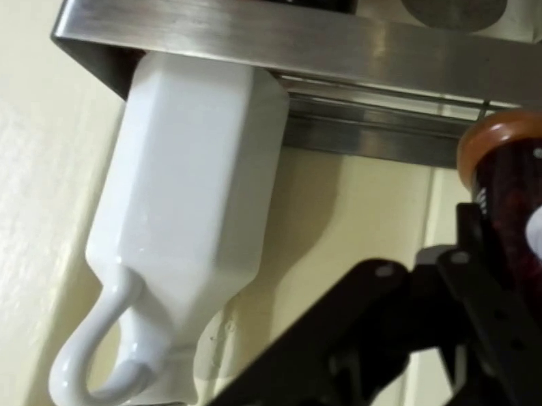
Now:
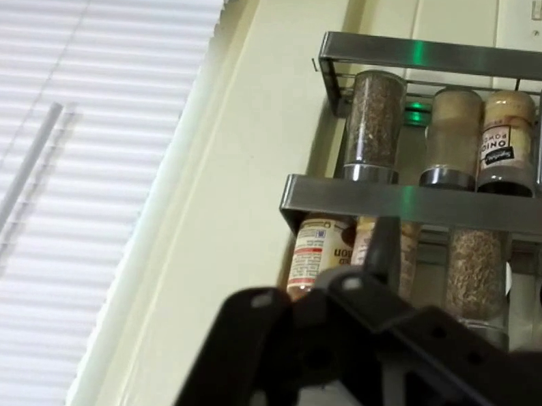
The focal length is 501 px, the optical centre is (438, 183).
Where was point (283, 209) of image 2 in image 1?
out of view
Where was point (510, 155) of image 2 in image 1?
out of view
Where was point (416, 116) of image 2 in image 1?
out of view
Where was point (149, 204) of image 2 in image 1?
out of view
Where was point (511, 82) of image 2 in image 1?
out of view
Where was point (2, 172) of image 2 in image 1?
out of view
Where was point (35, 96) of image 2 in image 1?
out of view
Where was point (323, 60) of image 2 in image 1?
out of view
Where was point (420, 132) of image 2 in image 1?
out of view
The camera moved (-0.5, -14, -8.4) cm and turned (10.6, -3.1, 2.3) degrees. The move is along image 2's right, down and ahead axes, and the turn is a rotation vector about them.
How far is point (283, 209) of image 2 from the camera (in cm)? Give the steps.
Same point in image 1: out of view, so can't triangulate
Depth by eye ≈ 31.8 cm
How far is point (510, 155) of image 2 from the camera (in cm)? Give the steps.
Same point in image 1: out of view, so can't triangulate
Depth by eye ≈ 38.3 cm
